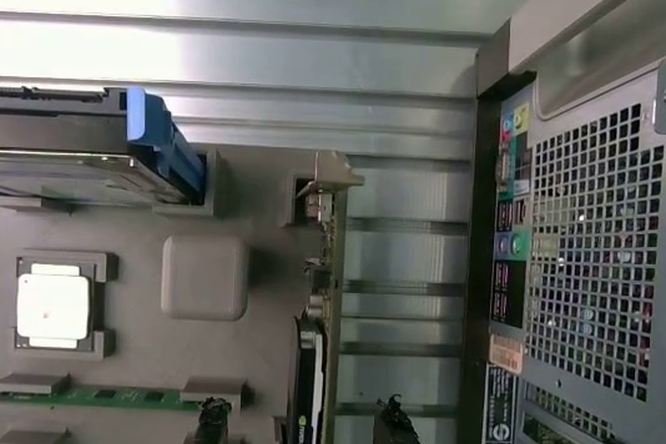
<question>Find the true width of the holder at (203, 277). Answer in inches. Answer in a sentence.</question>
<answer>Side to side, the width of the holder at (203, 277) is about 1.2 inches.</answer>
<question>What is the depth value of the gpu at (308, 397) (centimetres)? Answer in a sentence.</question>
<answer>In camera coordinates, the gpu at (308, 397) has a depth of 23.4 centimetres.</answer>
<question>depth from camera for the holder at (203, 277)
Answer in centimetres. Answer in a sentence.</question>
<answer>The depth of the holder at (203, 277) is 16.6 centimetres.</answer>
